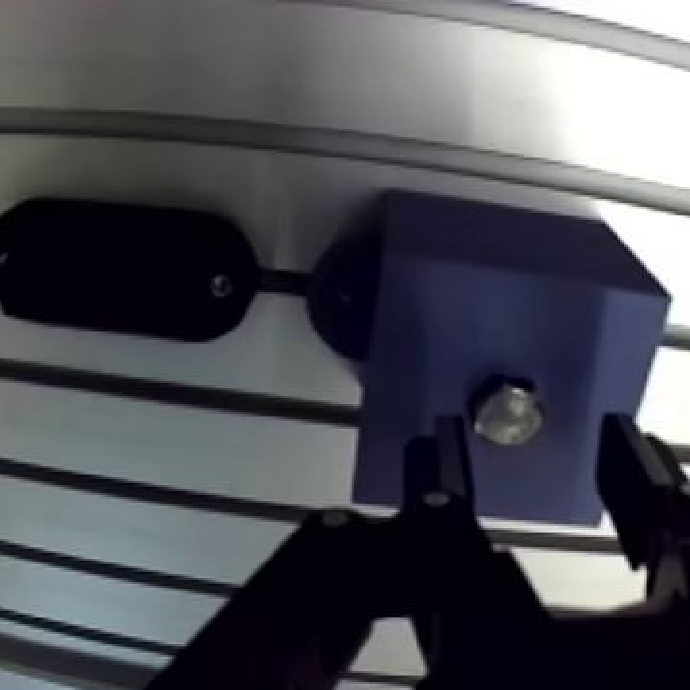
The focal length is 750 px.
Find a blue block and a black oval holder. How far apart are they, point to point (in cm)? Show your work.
Blue block: pixel (518, 296), depth ≈ 17.9 cm
Black oval holder: pixel (122, 269), depth ≈ 23.5 cm
Gap across the image ≈ 12.3 cm
Depth gap = 23.5 − 17.9 = 5.6 cm
Total distance = √(gap across the image² + depth gap²) = √(12.3² + 5.6²) = 13.5 cm
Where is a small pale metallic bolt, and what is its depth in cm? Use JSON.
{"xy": [505, 404], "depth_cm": 18.6}
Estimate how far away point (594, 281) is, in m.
0.180
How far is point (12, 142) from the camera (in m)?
0.228
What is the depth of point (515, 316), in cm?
18.1
